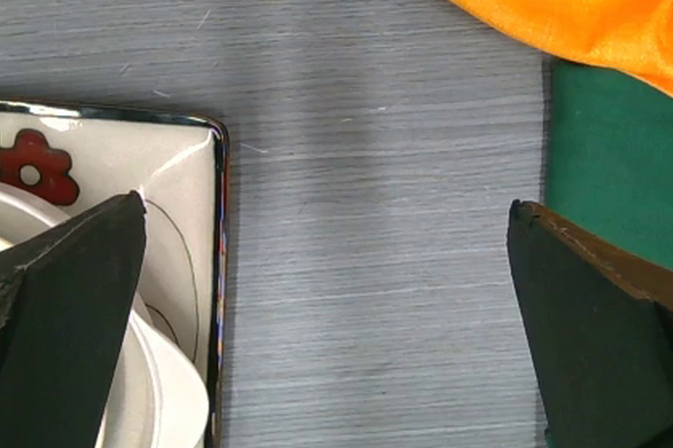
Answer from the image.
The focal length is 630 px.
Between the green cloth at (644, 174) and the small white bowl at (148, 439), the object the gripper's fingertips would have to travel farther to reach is the green cloth.
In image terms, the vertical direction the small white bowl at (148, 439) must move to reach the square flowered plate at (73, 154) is up.
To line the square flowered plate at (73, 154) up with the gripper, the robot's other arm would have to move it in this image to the right.
